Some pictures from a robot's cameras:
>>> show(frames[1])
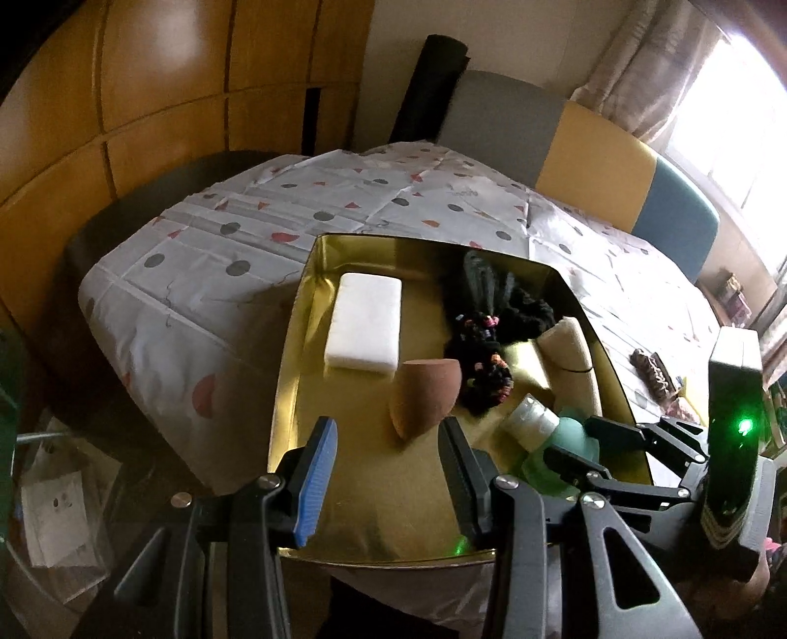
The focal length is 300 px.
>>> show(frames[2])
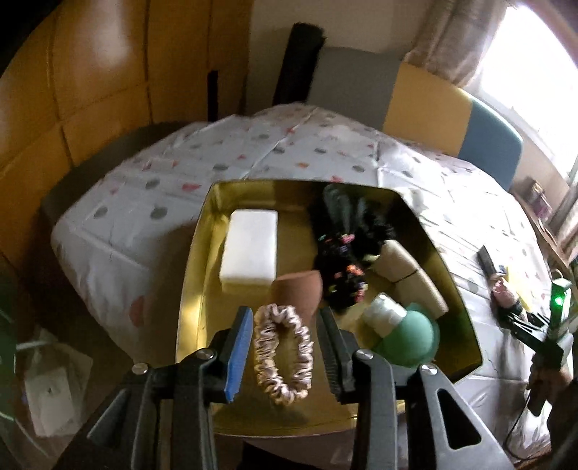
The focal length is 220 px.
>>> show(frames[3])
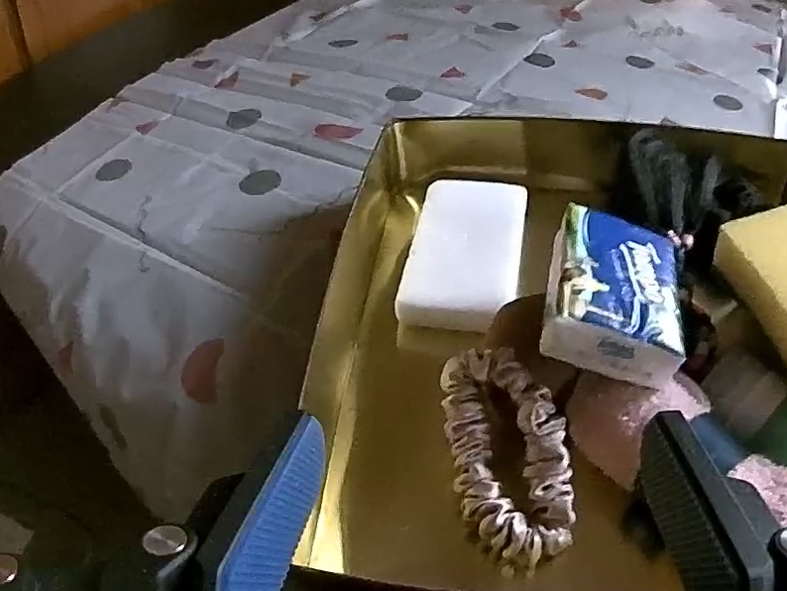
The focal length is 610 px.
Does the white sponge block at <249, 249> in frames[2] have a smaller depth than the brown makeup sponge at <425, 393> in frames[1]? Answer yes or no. no
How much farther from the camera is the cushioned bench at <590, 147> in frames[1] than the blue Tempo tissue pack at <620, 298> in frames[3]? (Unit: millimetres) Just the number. 438
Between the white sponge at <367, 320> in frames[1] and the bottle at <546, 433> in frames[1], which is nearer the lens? bottle
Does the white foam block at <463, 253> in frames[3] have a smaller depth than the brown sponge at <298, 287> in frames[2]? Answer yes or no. no
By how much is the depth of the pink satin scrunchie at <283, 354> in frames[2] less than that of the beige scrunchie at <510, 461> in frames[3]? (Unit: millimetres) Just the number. 51
